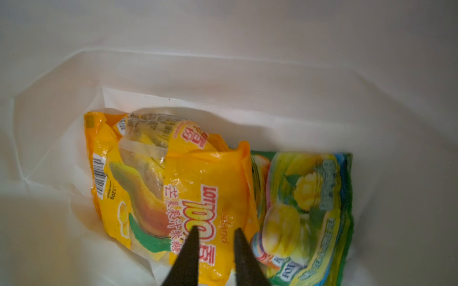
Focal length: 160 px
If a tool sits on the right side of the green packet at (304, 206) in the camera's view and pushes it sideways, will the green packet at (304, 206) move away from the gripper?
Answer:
no
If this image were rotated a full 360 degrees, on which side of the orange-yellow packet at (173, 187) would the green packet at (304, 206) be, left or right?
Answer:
right
